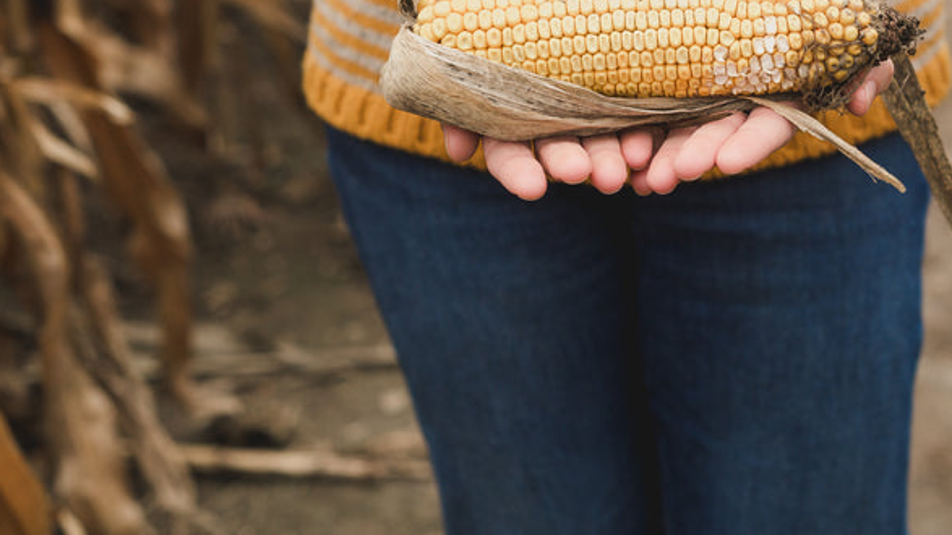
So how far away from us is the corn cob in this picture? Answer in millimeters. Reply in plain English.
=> 687 millimetres or so.
